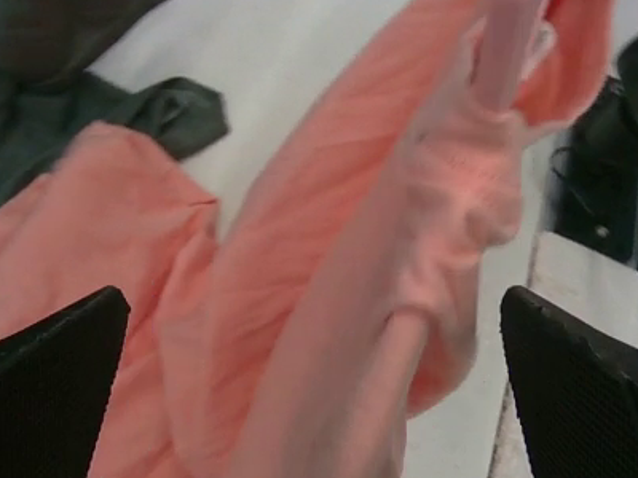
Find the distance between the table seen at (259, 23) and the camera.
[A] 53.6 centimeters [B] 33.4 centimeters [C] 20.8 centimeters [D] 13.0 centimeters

[A] 53.6 centimeters

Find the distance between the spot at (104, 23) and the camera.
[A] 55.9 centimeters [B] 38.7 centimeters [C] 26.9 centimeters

[B] 38.7 centimeters

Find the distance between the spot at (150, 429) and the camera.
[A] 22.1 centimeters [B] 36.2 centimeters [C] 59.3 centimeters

[B] 36.2 centimeters

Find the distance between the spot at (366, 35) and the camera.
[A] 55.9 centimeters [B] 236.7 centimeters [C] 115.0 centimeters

[A] 55.9 centimeters

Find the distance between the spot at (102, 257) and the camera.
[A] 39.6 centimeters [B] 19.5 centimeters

[A] 39.6 centimeters

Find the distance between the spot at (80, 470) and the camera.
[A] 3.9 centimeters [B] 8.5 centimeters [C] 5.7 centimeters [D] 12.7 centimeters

[D] 12.7 centimeters

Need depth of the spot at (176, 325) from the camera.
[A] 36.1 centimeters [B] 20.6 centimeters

[A] 36.1 centimeters

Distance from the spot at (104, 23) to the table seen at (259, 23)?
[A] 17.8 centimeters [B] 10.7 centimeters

[A] 17.8 centimeters

